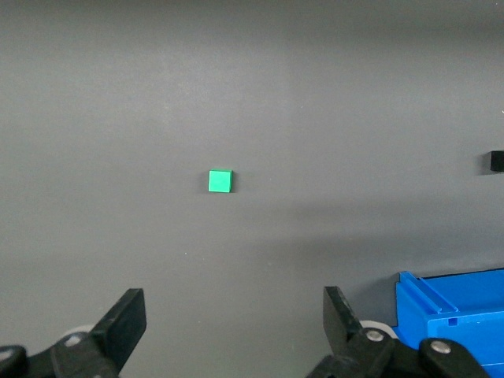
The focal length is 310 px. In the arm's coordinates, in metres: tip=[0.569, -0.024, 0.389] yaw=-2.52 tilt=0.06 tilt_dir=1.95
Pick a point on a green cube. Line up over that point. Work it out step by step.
Green cube: pixel (221, 177)
Where the gripper would land: (252, 194)
Offset right in the picture ≈ -0.050 m
Offset up in the picture ≈ 0.035 m
Picture right, in the arm's axes = (cos(yaw), sin(yaw)) = (cos(-2.52), sin(-2.52)) = (-0.813, -0.582)
Picture up, in the arm's axes = (-sin(yaw), cos(yaw)) = (0.582, -0.813)
Move = offset right × picture right + offset up × picture up = -0.050 × (-0.813, -0.582) + 0.035 × (0.582, -0.813) = (0.061, 0.001) m
New position = tip + move = (0.569, -0.024) + (0.061, 0.001) = (0.630, -0.023) m
Distance to move = √(0.061² + 0.001²) = 0.061 m
Lined up before moving (within 0.02 m)? 0.061 ≥ 0.02, so no
